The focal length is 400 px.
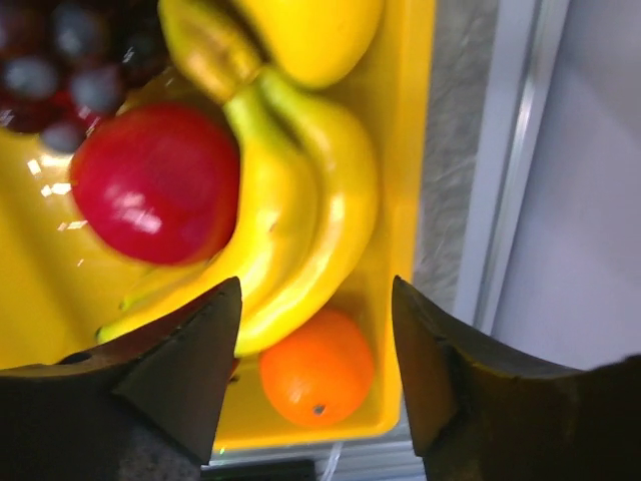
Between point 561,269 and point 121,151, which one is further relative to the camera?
point 561,269

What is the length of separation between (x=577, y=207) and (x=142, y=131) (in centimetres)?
24.9

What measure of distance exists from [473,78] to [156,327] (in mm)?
202

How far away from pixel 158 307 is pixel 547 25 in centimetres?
25.9

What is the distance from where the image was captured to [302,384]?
238 mm

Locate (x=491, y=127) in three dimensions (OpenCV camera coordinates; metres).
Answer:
(0.102, -0.069, 0.244)

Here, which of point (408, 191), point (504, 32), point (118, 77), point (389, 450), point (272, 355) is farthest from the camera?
point (389, 450)

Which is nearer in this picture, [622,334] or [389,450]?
[622,334]

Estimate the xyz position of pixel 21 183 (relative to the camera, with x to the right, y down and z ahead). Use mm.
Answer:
(-172, -31, 219)

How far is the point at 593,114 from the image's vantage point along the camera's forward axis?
0.731ft

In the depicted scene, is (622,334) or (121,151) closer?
(121,151)

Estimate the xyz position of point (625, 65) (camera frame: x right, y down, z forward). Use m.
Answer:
(0.153, -0.089, 0.200)

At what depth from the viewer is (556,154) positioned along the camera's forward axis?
253 mm

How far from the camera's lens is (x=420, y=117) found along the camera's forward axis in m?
0.159

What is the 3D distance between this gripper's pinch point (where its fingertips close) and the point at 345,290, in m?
0.126

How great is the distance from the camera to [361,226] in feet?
0.608

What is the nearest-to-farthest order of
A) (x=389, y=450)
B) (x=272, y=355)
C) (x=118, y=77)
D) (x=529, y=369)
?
(x=529, y=369), (x=118, y=77), (x=272, y=355), (x=389, y=450)

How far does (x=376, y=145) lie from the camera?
7.68 inches

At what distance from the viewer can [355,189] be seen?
0.583ft

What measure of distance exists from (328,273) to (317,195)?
40mm

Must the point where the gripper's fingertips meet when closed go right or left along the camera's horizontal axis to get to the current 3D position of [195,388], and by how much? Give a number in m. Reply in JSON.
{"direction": "left", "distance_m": 0.027}

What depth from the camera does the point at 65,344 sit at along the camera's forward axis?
26.1 centimetres

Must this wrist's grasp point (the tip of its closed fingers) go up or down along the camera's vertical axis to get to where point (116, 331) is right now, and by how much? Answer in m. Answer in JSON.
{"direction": "down", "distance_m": 0.030}

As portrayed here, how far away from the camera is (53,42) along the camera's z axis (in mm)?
131

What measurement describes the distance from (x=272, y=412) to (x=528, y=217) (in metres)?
0.234

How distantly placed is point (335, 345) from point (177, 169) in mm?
142

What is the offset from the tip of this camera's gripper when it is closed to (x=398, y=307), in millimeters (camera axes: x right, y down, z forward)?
(28, 4, -22)
